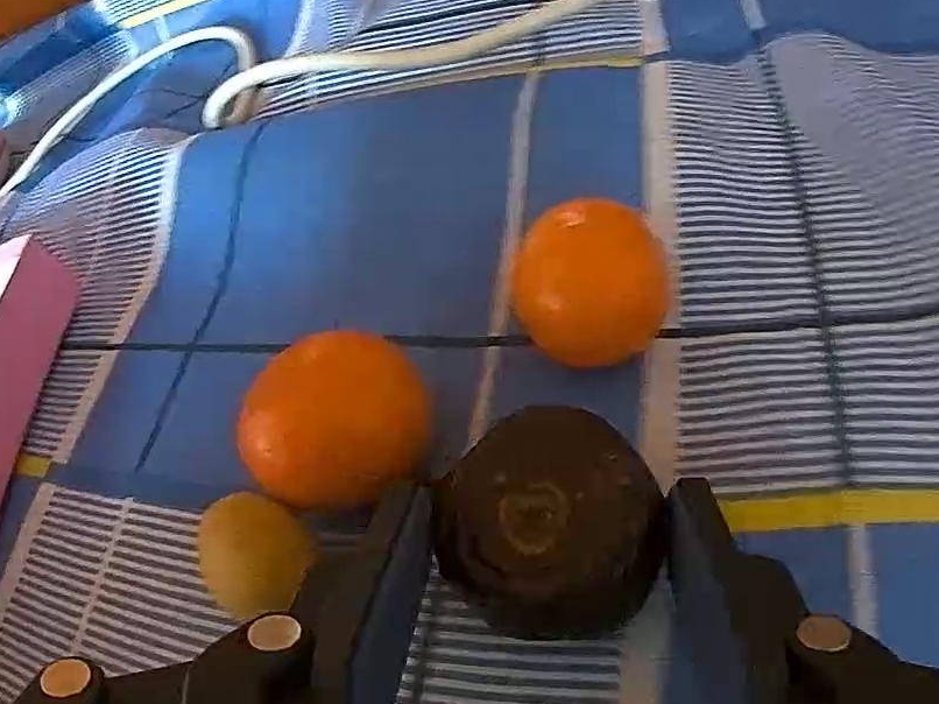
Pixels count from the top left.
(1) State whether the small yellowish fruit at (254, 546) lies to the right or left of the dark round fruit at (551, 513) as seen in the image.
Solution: left
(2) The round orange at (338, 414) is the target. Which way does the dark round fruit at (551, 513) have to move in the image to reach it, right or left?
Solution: left
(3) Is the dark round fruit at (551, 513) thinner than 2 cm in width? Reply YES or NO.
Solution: NO.
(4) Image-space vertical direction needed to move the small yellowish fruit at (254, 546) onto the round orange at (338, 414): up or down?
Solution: up
